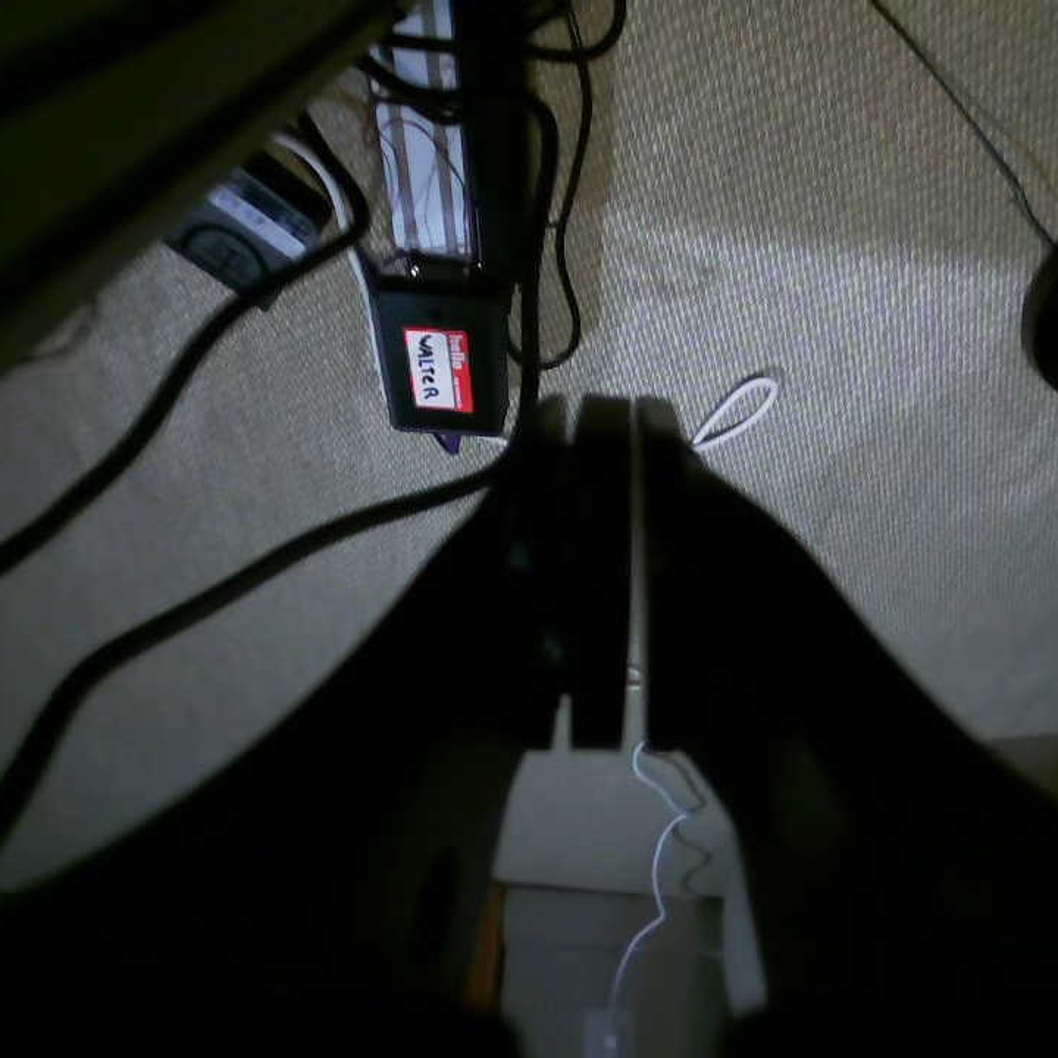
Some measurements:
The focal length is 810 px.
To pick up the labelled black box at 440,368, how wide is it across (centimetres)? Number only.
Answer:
10.5
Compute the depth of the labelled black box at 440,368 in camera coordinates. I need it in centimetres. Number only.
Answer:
64.1
